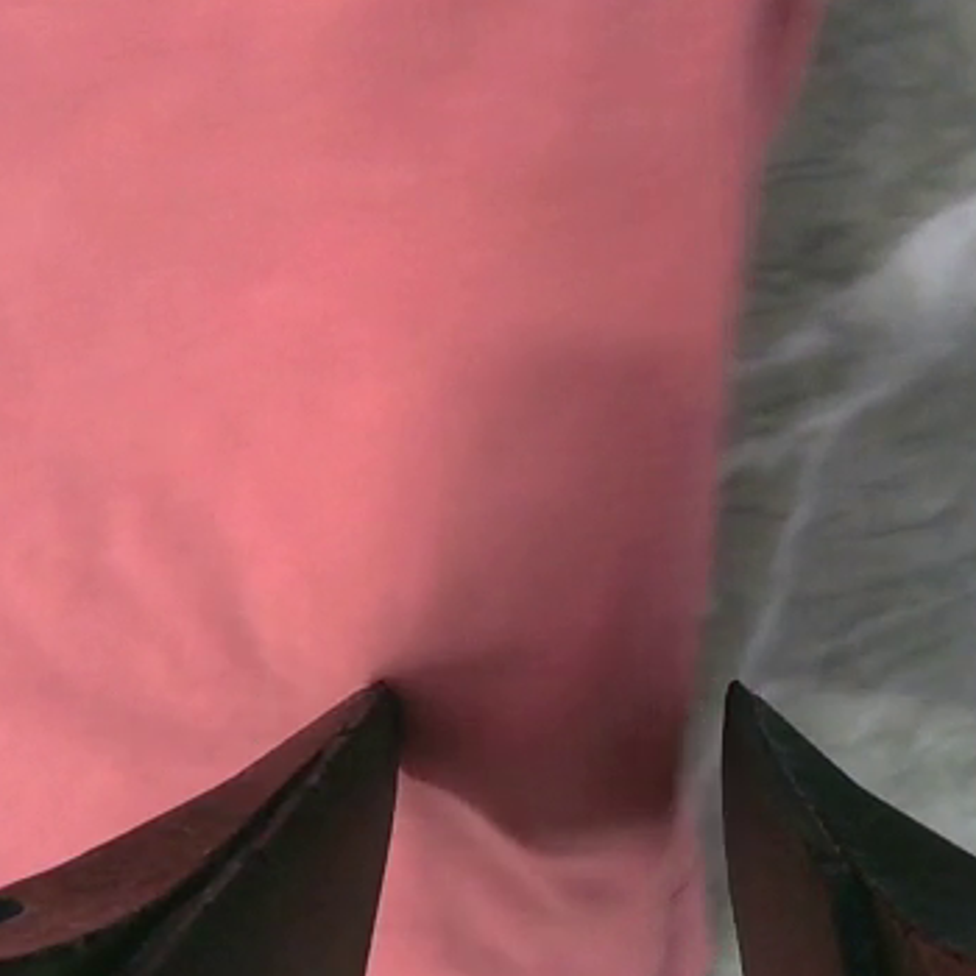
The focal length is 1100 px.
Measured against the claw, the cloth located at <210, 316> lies left.
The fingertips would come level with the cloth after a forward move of 0.037 meters.
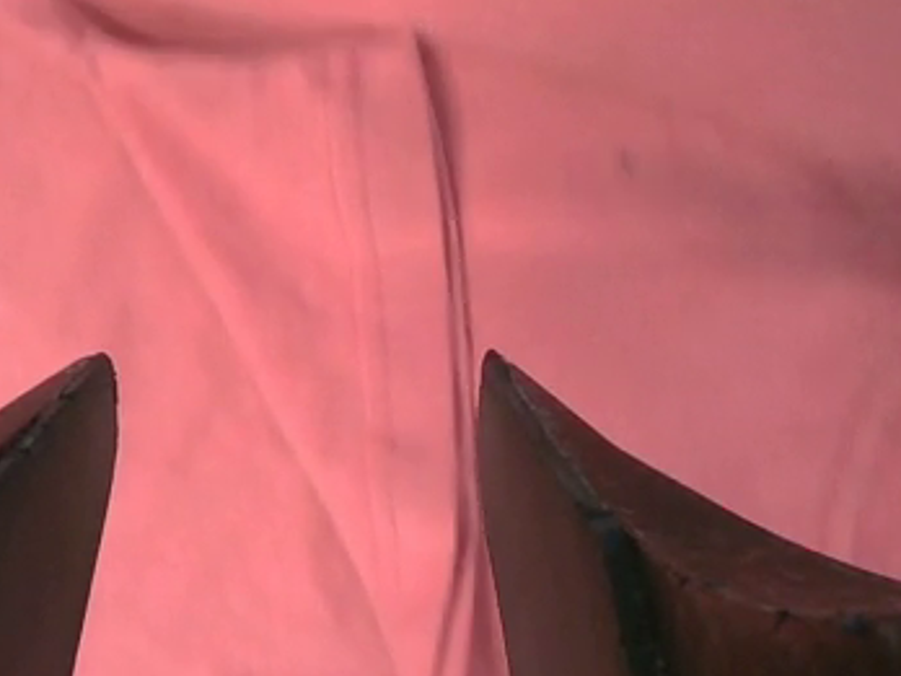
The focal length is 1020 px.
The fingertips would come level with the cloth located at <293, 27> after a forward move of 0.103 meters.
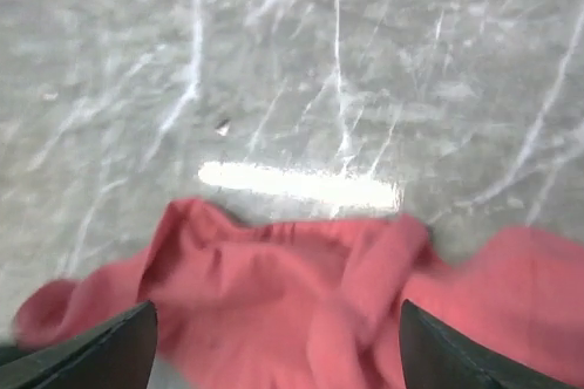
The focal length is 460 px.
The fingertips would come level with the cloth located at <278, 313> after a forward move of 0.088 meters.
